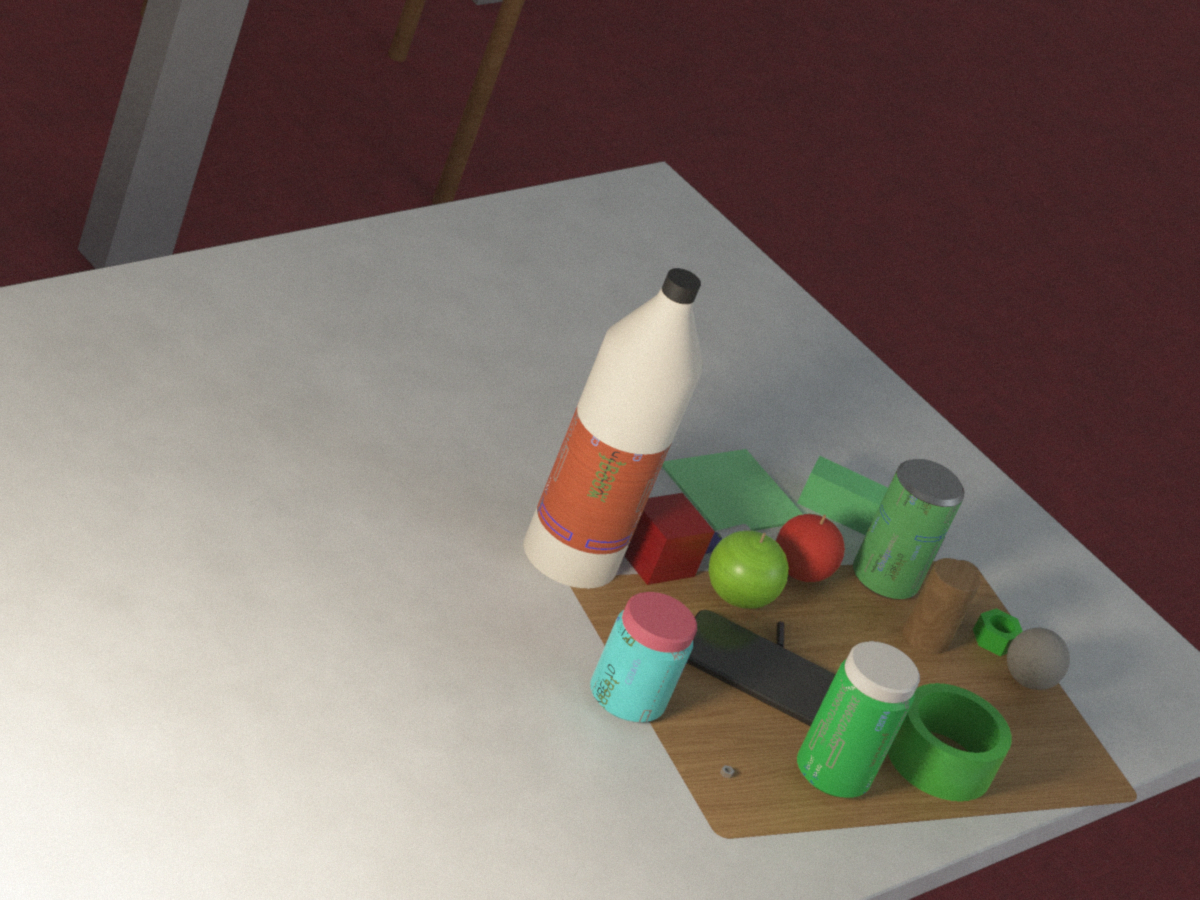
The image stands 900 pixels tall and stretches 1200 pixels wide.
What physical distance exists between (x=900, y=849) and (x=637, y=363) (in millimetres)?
465

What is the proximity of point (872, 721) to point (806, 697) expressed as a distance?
0.481 feet

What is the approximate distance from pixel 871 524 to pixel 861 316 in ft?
5.92

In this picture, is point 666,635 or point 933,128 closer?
point 666,635

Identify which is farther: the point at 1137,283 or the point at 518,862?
the point at 1137,283

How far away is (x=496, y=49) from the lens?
4597mm

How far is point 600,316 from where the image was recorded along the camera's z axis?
333.2 cm

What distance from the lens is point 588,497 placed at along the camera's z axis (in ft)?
9.58

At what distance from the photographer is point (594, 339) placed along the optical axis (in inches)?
129.76

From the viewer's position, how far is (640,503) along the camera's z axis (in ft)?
9.64

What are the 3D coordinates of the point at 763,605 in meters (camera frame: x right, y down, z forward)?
(0.146, 0.139, 3.014)

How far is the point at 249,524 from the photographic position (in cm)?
289.7

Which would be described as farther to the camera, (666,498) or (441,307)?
(441,307)

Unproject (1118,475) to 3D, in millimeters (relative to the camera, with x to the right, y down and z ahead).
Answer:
(734, 36, 4770)

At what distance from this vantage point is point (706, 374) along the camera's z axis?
331.1 centimetres

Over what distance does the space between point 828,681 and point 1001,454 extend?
1.79 m

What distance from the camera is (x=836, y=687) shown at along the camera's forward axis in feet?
9.24
